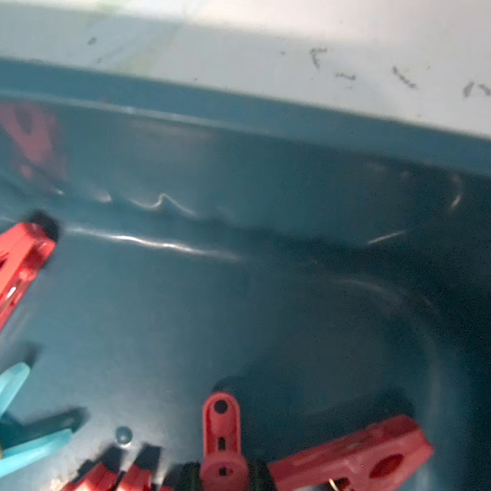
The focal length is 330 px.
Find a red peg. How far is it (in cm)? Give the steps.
Location: (223, 470)
Edges: (201, 480), (247, 480)
Size in pixels = 247 - 201 = 46 px
Physical size: about 1.2 cm
Depth = focal length * physical size / size in pixels = 330 * 1.2 / 46 = 8.6 cm
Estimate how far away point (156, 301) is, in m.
0.114
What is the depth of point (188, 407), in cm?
11.5
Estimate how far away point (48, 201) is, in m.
0.110
